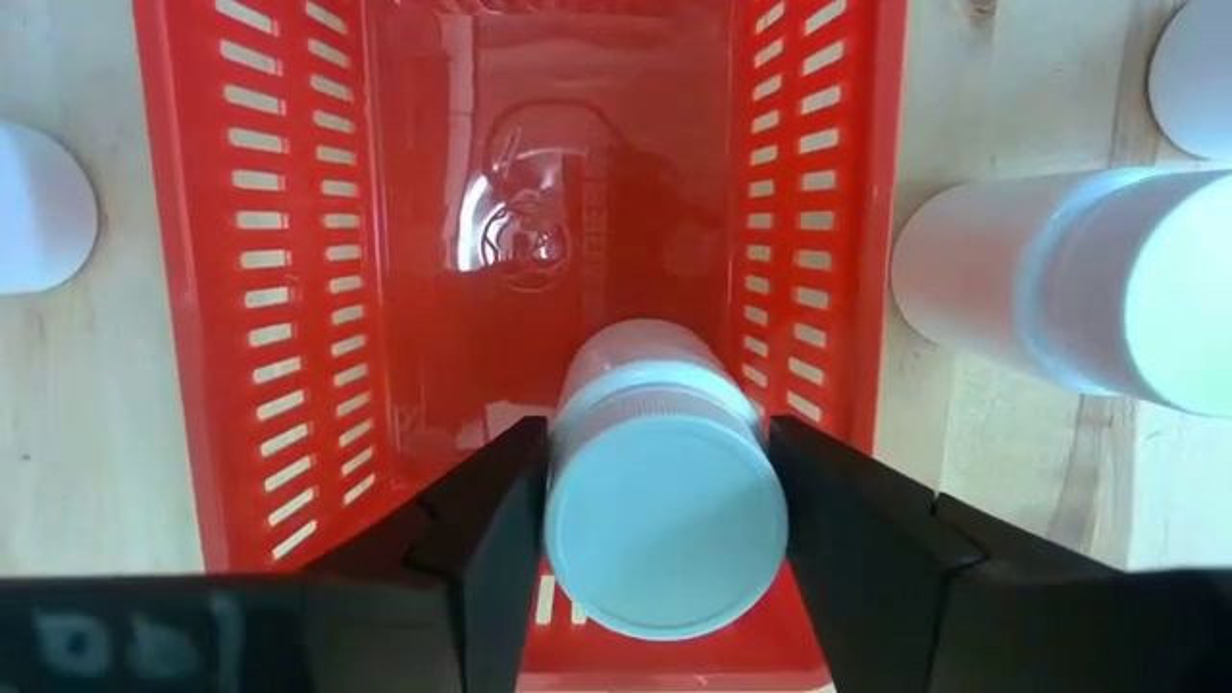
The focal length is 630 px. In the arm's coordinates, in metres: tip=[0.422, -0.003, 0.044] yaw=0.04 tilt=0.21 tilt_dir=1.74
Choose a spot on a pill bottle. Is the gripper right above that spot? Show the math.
Pill bottle: at (661, 480)
Going straight down, the gripper lands at: (672, 447)
Gap right in the image ≈ -0.003 m
Gap up in the image ≈ 0.003 m
Image right, in the arm's axes = (cos(yaw), sin(yaw)) = (cos(0.04), sin(0.04)) = (0.999, 0.040)
Image up, in the arm's axes = (-sin(yaw), cos(yaw)) = (-0.040, 0.999)
Move = gap right × image right + gap up × image up = -0.003 × (0.999, 0.040) + 0.003 × (-0.040, 0.999) = (-0.003, 0.003) m
Goal = tip + move = (0.422, -0.003) + (-0.003, 0.003) = (0.419, 0.000) m
Distance to move = √((-0.003)² + 0.003²) = 0.004 m
Lined up (within 0.02 m)? 0.004 < 0.02, so yes
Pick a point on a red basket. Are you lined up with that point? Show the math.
Red basket: at (289, 289)
Going straight down, the gripper lands at: (672, 447)
Gap right in the image ≈ -0.075 m
Gap up in the image ≈ 0.026 m
Image right, in the arm's axes = (cos(yaw), sin(yaw)) = (cos(0.04), sin(0.04)) = (0.999, 0.040)
Image up, in the arm's axes = (-sin(yaw), cos(yaw)) = (-0.040, 0.999)
Move = gap right × image right + gap up × image up = -0.075 × (0.999, 0.040) + 0.026 × (-0.040, 0.999) = (-0.076, 0.023) m
Goal = tip + move = (0.422, -0.003) + (-0.076, 0.023) = (0.346, 0.020) m
Distance to move = √((-0.076)² + 0.023²) = 0.079 m
Lined up (within 0.02 m)? 0.079 ≥ 0.02, so no
